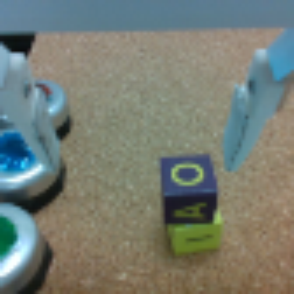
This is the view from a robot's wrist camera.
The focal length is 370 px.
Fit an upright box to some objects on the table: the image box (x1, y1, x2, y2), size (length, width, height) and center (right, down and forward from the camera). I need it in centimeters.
yellow-green letter block: [168, 210, 224, 256]; [3.8, 1.1, 3.3]; [3.5, 6.3, 26.4] cm

